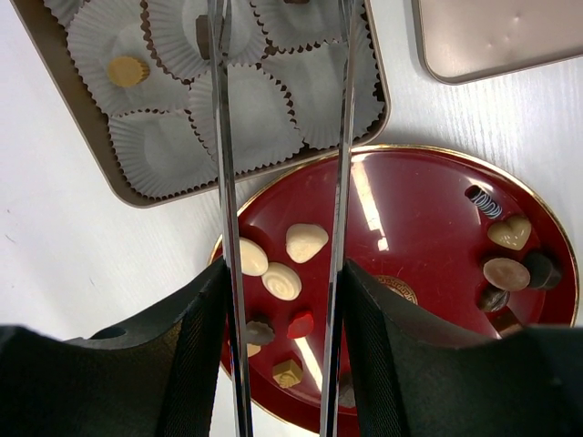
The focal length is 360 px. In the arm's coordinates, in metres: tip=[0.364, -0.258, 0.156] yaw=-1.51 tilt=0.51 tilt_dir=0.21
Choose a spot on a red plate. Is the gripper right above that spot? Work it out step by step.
Red plate: at (415, 229)
Where the gripper would land: (300, 181)
Offset right in the image ≈ 0.092 m
Offset up in the image ≈ -0.039 m
Image right, in the arm's axes = (cos(yaw), sin(yaw)) = (cos(-1.51), sin(-1.51)) = (0.061, -0.998)
Image up, in the arm's axes = (-sin(yaw), cos(yaw)) = (0.998, 0.061)
Move = offset right × image right + offset up × image up = 0.092 × (0.061, -0.998) + (-0.039) × (0.998, 0.061) = (-0.033, -0.094) m
Goal = tip + move = (0.364, -0.258) + (-0.033, -0.094) = (0.331, -0.352) m
Distance to move = √((-0.033)² + (-0.094)²) = 0.100 m
Lined up (within 0.02 m)? 0.100 ≥ 0.02, so no
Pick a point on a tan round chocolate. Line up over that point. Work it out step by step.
Tan round chocolate: at (505, 273)
Where the gripper would land: (300, 181)
Offset right in the image ≈ 0.159 m
Offset up in the image ≈ -0.066 m
Image right, in the arm's axes = (cos(yaw), sin(yaw)) = (cos(-1.51), sin(-1.51)) = (0.061, -0.998)
Image up, in the arm's axes = (-sin(yaw), cos(yaw)) = (0.998, 0.061)
Move = offset right × image right + offset up × image up = 0.159 × (0.061, -0.998) + (-0.066) × (0.998, 0.061) = (-0.056, -0.163) m
Goal = tip + move = (0.364, -0.258) + (-0.056, -0.163) = (0.308, -0.421) m
Distance to move = √((-0.056)² + (-0.163)²) = 0.172 m
Already lined up (within 0.02 m)? 0.172 ≥ 0.02, so no
